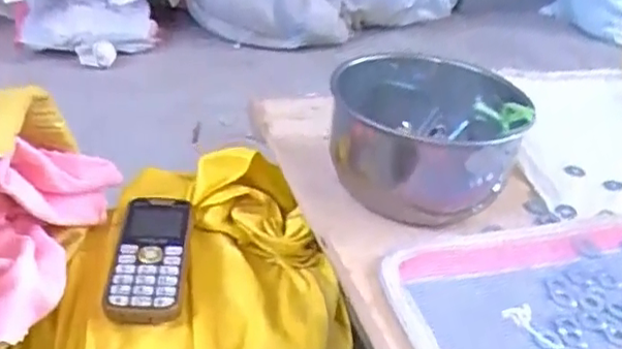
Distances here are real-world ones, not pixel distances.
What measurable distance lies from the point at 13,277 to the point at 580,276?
0.41 metres

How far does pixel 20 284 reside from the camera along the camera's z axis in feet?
1.44

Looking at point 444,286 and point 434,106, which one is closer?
point 444,286

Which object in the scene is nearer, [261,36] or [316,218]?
[316,218]

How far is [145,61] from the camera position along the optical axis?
1.78 meters

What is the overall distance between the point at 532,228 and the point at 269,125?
0.846 ft

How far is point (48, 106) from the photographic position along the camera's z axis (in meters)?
0.51

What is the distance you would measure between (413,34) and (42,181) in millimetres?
2543

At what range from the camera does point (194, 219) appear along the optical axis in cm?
59.1

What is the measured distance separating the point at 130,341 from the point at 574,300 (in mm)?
325

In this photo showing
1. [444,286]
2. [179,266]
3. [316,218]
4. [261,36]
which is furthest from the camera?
[261,36]

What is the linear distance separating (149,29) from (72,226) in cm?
123.3

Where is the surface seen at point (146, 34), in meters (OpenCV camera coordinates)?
(-0.433, -0.368, 1.703)

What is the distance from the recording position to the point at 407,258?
1.579 feet

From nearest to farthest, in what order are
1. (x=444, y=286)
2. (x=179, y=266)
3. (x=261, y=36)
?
(x=444, y=286) → (x=179, y=266) → (x=261, y=36)

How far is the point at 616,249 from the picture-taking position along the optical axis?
20.60 inches

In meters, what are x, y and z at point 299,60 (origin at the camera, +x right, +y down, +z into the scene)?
(-0.042, -0.400, 2.269)

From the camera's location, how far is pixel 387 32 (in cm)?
282.5

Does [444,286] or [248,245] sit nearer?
[444,286]

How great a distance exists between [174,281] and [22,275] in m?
0.11

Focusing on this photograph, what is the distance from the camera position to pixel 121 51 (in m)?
1.78

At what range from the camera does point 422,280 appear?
1.514 ft

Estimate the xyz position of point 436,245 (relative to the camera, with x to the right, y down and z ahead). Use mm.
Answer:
(97, 55, 502)
